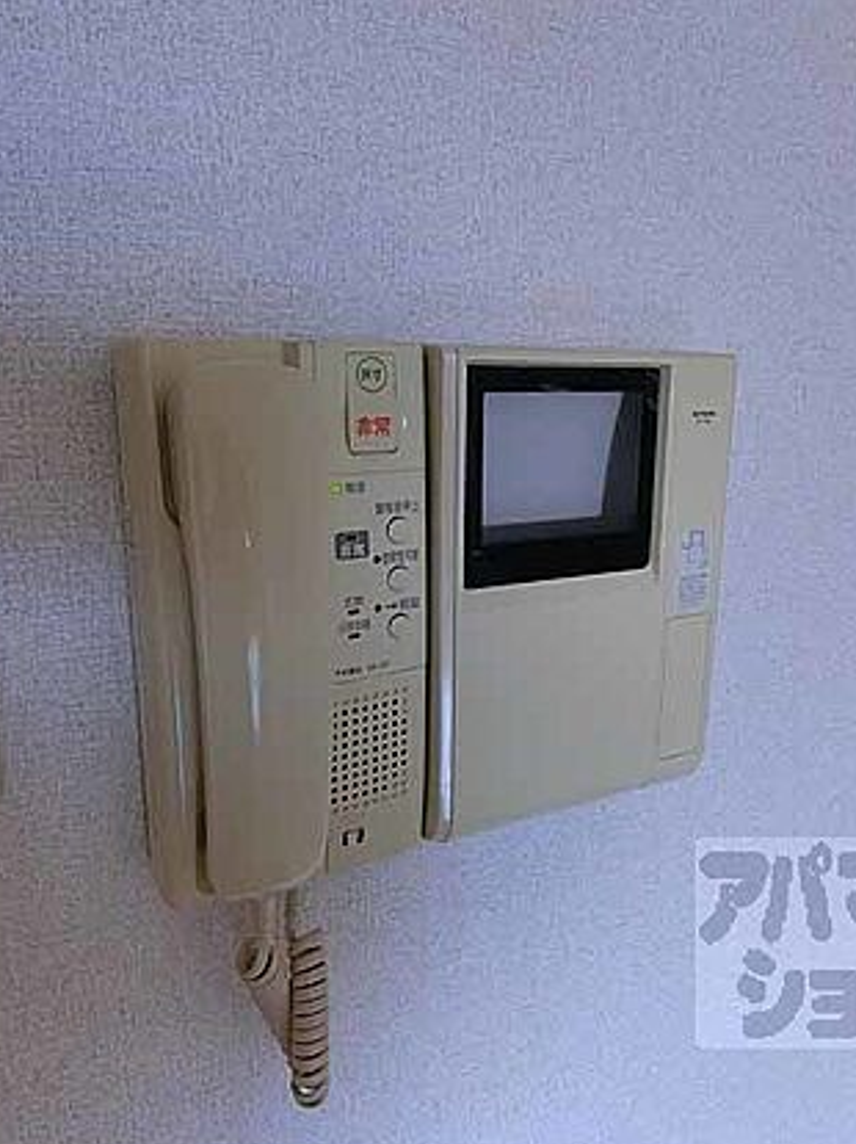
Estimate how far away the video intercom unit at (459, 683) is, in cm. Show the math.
Edges: (314, 341), (314, 1108)
Actual size ≈ 33.2 cm
Apparent size = 1108 − 341 = 767 px
Focal length ≈ 910 px
Distance from the camera = focal length × actual size ÷ apparent size = 910 × 33.2 ÷ 767 = 39.4 cm
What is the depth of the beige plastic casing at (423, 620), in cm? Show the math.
Edges: (131, 620), (715, 620)
Actual size ≈ 24.5 cm
Apparent size = 715 − 131 = 584 px
Distance from the camera = focal length × actual size ÷ apparent size = 910 × 24.5 ÷ 584 = 38.2 cm
